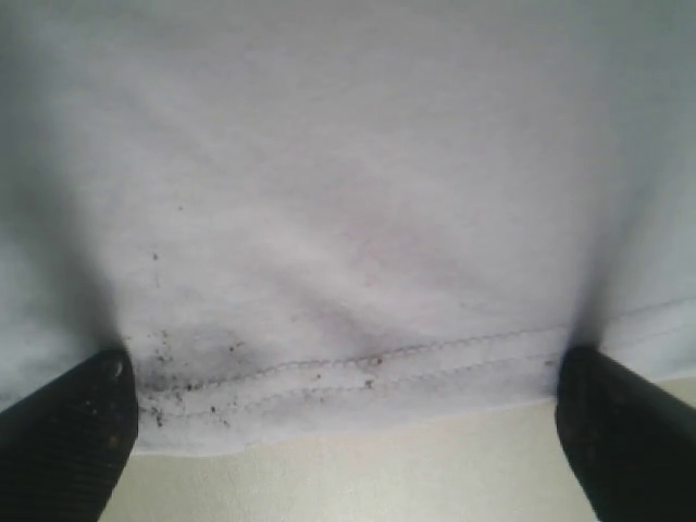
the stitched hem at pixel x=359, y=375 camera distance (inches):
5
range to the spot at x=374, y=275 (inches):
4
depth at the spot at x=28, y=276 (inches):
4
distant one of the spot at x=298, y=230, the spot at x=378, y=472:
spot at x=378, y=472
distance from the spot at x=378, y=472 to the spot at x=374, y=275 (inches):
2
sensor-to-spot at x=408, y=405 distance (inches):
5
